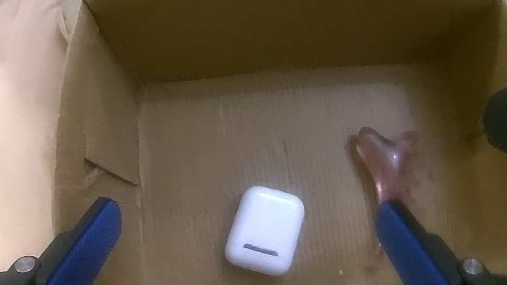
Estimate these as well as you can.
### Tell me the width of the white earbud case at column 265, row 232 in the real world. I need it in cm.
4 centimetres.

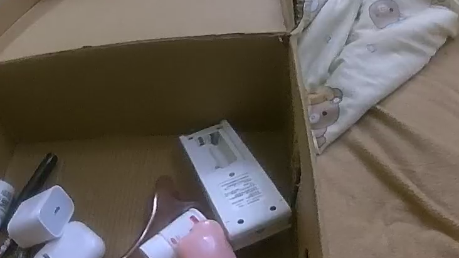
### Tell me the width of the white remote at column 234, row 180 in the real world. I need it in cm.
5 centimetres.

